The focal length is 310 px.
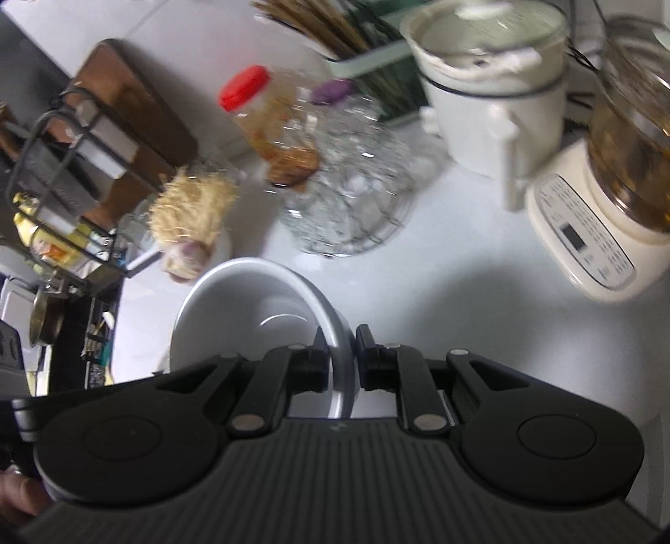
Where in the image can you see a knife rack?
(63, 176)

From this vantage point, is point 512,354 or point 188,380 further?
point 512,354

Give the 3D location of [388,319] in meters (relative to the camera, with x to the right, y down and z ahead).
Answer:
(0.053, 0.066, 0.322)

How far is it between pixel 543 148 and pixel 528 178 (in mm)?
42

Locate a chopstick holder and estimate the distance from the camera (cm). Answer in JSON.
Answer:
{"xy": [359, 45], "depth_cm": 34.5}

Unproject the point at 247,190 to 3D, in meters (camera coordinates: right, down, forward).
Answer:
(-0.164, -0.121, 0.533)

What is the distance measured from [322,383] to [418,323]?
0.230 meters

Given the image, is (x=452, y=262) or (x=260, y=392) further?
(x=452, y=262)

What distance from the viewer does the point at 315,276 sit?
387 mm

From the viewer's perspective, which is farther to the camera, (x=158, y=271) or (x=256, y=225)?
(x=158, y=271)

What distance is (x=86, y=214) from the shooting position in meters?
0.523

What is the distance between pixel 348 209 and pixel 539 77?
0.795 feet

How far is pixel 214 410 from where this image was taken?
0.209ft

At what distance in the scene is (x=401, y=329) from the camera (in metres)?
0.311

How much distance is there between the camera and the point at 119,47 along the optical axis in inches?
12.95

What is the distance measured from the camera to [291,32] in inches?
12.21

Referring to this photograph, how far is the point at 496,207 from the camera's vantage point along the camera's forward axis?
32.1 cm

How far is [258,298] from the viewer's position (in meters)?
0.171

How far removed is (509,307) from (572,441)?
261mm
